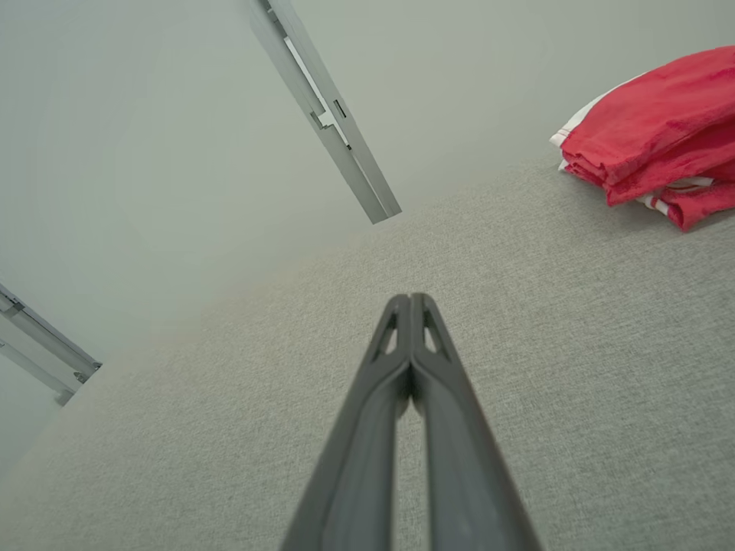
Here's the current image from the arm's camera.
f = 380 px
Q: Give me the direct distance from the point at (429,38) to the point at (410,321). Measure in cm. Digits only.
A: 69.1
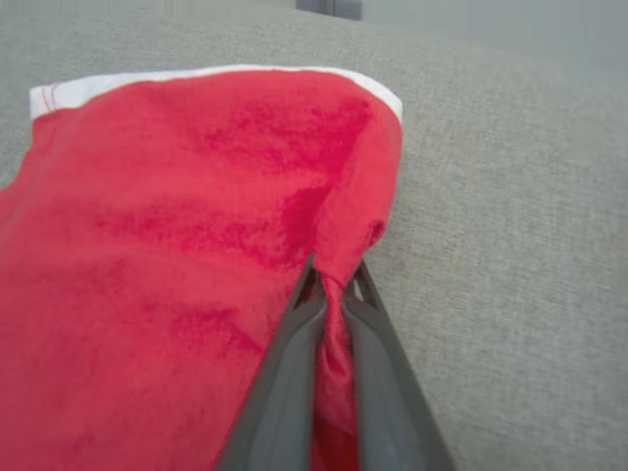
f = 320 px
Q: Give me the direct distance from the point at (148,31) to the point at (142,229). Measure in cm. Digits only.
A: 17.1
